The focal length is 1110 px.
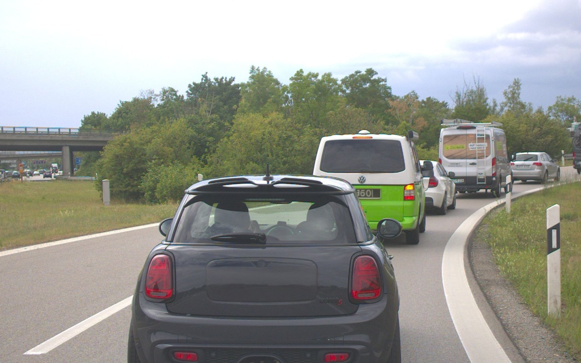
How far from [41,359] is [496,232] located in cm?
1566

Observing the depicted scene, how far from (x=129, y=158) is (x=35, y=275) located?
45.6 metres

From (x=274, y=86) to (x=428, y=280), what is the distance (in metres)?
57.7

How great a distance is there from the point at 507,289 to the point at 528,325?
277cm

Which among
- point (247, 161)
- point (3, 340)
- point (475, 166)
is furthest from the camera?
point (247, 161)

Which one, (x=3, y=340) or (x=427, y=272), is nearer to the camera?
(x=3, y=340)

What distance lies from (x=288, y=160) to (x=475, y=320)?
4580 centimetres

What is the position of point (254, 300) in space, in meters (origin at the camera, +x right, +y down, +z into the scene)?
(-0.22, 0.71, 6.71)

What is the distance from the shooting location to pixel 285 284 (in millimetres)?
6703

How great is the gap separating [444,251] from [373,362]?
38.2 feet

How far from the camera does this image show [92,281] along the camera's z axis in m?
13.9

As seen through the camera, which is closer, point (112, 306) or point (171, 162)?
point (112, 306)

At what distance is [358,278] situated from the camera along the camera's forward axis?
6.66 metres

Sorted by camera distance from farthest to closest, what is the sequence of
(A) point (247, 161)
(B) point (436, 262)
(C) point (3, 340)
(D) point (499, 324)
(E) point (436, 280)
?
(A) point (247, 161) → (B) point (436, 262) → (E) point (436, 280) → (D) point (499, 324) → (C) point (3, 340)

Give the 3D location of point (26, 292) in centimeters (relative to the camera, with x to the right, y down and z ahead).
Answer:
(-304, 127, 1279)

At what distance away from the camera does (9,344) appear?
30.2ft

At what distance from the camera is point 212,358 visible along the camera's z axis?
21.5ft

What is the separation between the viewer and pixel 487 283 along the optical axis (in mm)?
13945

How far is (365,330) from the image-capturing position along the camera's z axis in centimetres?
657

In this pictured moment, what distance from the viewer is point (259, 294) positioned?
21.7 feet

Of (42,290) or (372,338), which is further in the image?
(42,290)

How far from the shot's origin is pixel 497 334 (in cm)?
974

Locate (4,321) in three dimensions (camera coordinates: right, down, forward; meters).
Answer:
(-2.71, 1.32, 10.48)
